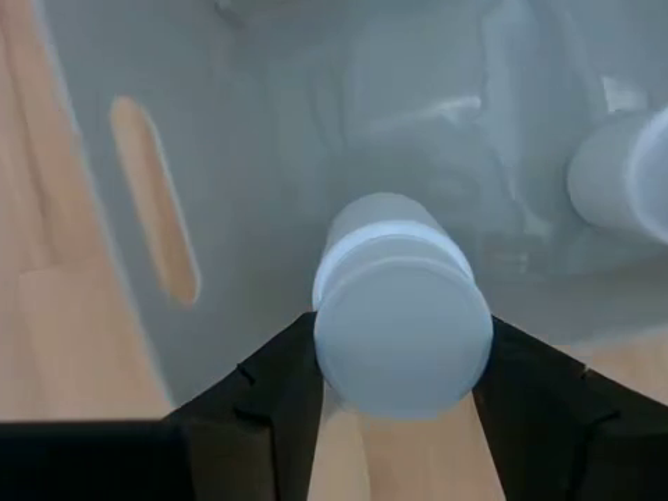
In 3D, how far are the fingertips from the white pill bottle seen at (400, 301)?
The gap is 26 mm.
